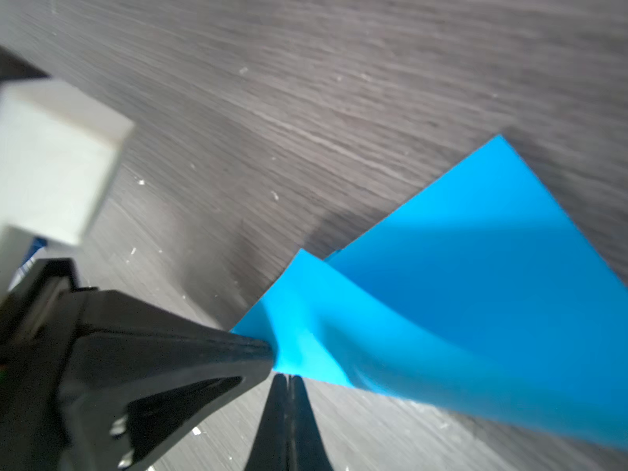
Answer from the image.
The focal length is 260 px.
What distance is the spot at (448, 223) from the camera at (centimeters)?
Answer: 8.2 centimeters, roughly.
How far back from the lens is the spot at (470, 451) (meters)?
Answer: Depth: 0.092 meters.
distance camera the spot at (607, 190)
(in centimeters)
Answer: It's 6.7 centimeters away.
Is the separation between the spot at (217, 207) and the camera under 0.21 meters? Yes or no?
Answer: yes
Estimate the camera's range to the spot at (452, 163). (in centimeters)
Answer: I'd say 8.1 centimeters.
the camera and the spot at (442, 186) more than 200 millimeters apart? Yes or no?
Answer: no
